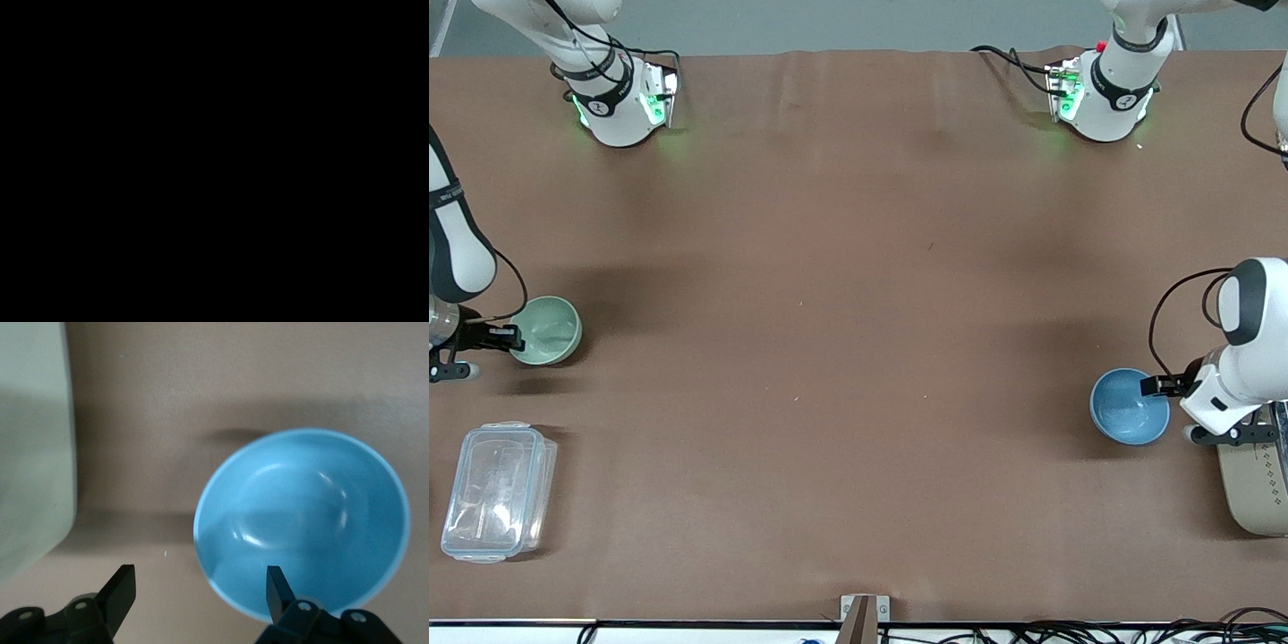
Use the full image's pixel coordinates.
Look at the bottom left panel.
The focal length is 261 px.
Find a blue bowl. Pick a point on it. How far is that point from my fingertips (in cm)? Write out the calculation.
Where the fingertips would meet: pixel (200, 584), depth ≈ 16.4 cm
Blue bowl: pixel (305, 523), depth ≈ 20.6 cm
Forward = object depth − fingertip depth = 20.6 − 16.4 = 4.2 cm
Right of the fingertips ≈ 8.1 cm
Down from the fingertips ≈ -3.2 cm
Total distance = √(forward² + right² + down²) = √(4.2² + 8.1² + (-3.2)²) = 9.7 cm
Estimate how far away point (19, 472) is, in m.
0.138
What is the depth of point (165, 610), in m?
0.250
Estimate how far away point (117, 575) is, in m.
0.138
